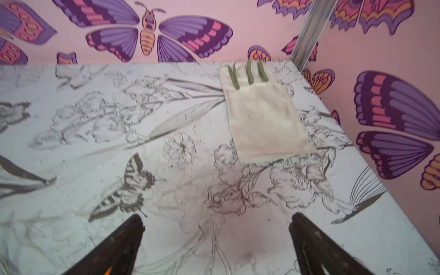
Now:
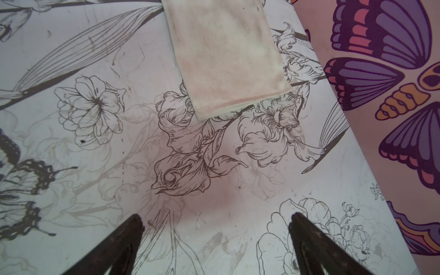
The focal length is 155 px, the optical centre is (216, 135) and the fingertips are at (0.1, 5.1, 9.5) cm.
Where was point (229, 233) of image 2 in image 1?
[258, 256]
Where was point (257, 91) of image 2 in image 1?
[285, 149]
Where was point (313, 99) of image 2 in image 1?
[339, 161]
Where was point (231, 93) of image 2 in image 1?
[265, 149]
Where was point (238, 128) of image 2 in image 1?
[270, 174]
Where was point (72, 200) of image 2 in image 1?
[160, 198]
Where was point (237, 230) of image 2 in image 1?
[265, 256]
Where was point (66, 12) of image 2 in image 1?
[177, 102]
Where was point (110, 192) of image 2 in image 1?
[180, 199]
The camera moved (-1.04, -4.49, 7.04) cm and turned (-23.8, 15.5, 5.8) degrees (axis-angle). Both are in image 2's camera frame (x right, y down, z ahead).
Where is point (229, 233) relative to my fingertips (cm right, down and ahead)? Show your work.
Match in image 1: (258, 256)
Lens distortion: small
With the camera's turn undone = (258, 256) rotated by (23.8, -15.5, -5.8) degrees = (218, 170)
Shift in y = 170 - 233 = -63 px
Pixels from centre = 170 - 135 = 35 px
Depth = (focal length × move down - pixels from centre × move ahead) / shift = (155 × (-4.49) - 35 × 7.04) / (-63) = (-695.95 - 246.4) / (-63) = -942.35 / (-63) = 15.0 cm
Right of the camera ≈ 1.2 cm
Down from the camera ≈ 8.9 cm
Offset = (right, down, depth) - fingertips = (1.2, 8.9, 15.0) - (0.1, 5.1, 9.5) = (1.1, 3.8, 5.5) cm
Is that point where the fingertips would close? no
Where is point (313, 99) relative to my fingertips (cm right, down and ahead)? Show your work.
Match in image 1: (339, 161)
Lens distortion: small
With the camera's turn undone = (339, 161) rotated by (23.8, -15.5, -5.8) degrees = (283, 87)
Shift in x = 283 - 313 = -30 px
Pixels from centre = 283 - 216 = 67 px
Depth = (focal length × move right - pixels from centre × move ahead) / shift = (155 × (-1.04) - 67 × 7.04) / (-30) = (-161.2 - 471.68) / (-30) = -632.88 / (-30) = 21.1 cm
Right of the camera ≈ 13.2 cm
Down from the camera ≈ -4.6 cm
Offset = (right, down, depth) - fingertips = (13.2, -4.6, 21.1) - (0.1, 5.1, 9.5) = (13.1, -9.7, 11.6) cm
Is that point where the fingertips would close? no
